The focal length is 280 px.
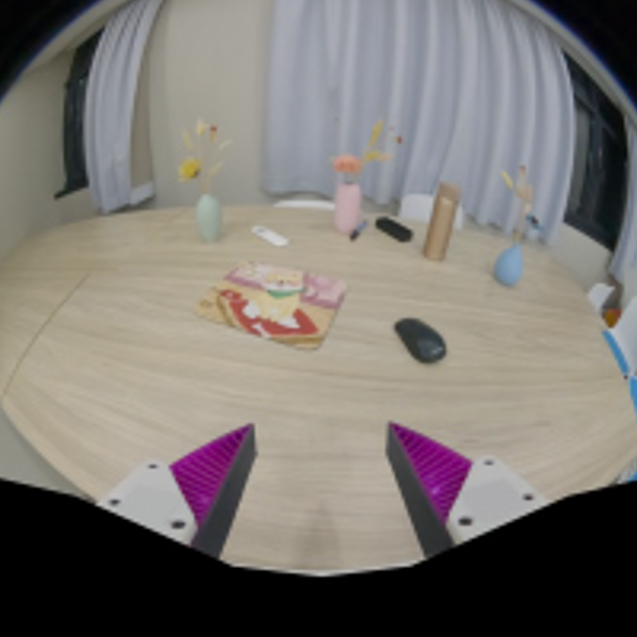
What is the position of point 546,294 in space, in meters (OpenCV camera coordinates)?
(0.711, -0.079, 0.648)

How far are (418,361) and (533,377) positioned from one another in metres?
0.256

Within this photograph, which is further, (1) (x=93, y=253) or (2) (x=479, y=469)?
(1) (x=93, y=253)

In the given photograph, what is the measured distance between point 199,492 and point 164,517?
0.086 feet

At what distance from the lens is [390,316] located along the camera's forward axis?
512 millimetres

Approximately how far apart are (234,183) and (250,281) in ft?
3.213

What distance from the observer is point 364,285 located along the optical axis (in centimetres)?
58.9

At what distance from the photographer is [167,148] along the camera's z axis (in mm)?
1111

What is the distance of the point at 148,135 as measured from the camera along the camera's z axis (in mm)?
1016

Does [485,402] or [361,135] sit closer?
[485,402]

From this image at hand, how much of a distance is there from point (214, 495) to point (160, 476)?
2.5 cm

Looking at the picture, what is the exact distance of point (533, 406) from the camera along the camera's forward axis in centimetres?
36.0

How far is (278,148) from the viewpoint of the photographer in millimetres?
1095

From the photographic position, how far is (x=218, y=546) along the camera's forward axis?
2.75 inches

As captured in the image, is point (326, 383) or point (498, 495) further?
point (326, 383)

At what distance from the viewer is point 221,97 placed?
0.949 meters

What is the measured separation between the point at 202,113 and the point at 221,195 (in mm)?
493

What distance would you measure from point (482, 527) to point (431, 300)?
554 mm

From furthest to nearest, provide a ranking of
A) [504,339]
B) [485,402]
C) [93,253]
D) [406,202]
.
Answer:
[406,202] > [93,253] > [504,339] > [485,402]

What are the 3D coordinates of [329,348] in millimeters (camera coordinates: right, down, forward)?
(18, 48, 444)

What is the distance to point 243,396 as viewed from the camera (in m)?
0.368

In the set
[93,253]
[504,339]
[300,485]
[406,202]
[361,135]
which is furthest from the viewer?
[406,202]

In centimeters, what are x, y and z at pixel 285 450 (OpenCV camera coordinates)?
(-4.1, 16.1, 31.3)
